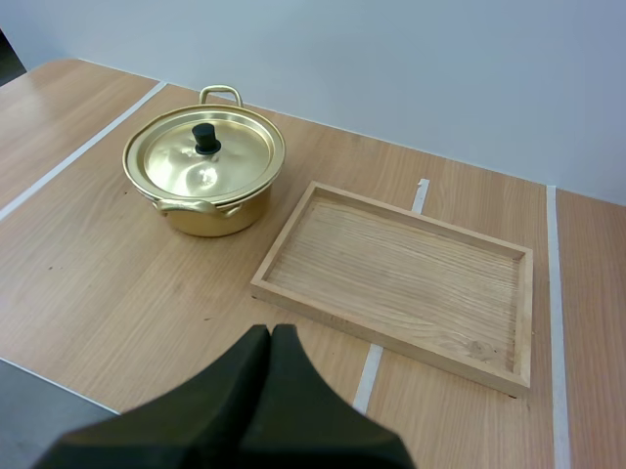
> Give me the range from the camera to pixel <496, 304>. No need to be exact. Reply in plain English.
Depth: 381 mm.
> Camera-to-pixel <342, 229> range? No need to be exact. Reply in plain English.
The depth is 434 mm.
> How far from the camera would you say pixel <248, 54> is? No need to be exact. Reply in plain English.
Estimated at 531 mm.
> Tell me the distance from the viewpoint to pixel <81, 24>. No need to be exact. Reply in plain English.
598 mm.
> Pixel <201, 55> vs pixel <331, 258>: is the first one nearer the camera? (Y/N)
N
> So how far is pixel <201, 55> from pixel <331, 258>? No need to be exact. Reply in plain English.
383 mm or so.
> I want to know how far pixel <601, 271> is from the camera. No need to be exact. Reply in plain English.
The camera is 425 mm from pixel <601, 271>.
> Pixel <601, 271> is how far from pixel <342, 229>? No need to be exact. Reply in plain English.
Somewhere around 297 mm.
